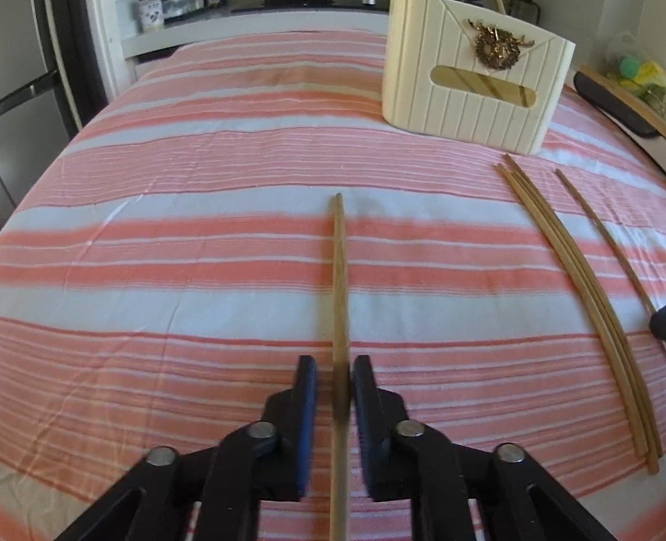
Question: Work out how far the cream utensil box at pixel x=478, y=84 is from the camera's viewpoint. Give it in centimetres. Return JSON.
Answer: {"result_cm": 21.9}

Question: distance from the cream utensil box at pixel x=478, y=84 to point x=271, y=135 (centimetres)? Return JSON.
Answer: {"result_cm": 17.6}

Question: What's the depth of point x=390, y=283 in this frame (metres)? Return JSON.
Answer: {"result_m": 0.158}

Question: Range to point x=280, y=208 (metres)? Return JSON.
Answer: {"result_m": 0.189}

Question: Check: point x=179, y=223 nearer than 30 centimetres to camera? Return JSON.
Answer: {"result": true}

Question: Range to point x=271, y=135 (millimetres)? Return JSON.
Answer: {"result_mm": 246}

